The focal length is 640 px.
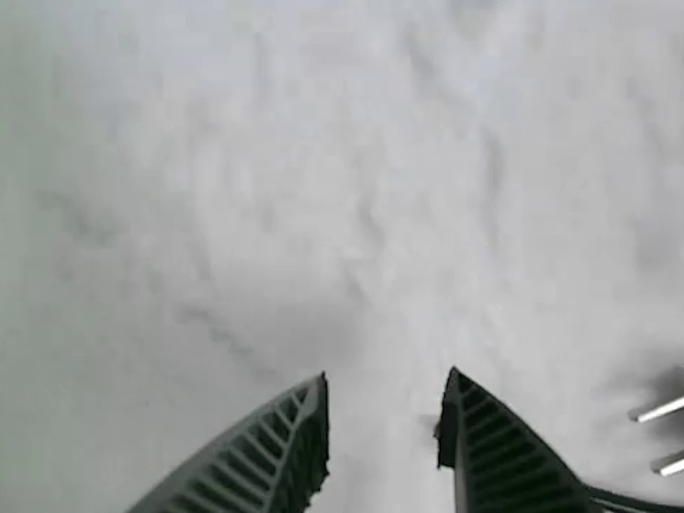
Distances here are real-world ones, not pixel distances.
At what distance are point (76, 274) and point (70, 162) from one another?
2.6cm

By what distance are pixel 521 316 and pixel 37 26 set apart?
126 millimetres

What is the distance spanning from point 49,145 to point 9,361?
0.053 meters

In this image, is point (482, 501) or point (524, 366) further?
point (524, 366)

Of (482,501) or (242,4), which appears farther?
(242,4)

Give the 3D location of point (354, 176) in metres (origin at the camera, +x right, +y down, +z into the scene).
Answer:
(0.003, -0.017, 0.139)

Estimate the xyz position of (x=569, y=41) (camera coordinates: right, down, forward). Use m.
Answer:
(0.046, -0.044, 0.131)

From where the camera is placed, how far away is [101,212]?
0.487ft

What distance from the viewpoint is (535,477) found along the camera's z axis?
93mm

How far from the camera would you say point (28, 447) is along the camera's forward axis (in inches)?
6.11

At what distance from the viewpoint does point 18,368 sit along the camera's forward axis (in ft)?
0.506

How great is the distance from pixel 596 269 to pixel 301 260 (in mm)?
63

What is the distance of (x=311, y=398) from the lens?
0.379 feet

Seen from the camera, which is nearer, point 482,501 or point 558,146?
point 482,501

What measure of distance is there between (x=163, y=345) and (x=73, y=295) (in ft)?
0.080

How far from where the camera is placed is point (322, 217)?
0.141m

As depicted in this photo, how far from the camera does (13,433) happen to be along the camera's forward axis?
15.5 cm

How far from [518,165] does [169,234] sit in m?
0.079

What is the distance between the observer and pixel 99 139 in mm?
147

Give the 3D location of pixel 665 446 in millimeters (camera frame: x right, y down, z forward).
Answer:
(68, 40, 134)

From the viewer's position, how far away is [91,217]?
149 millimetres
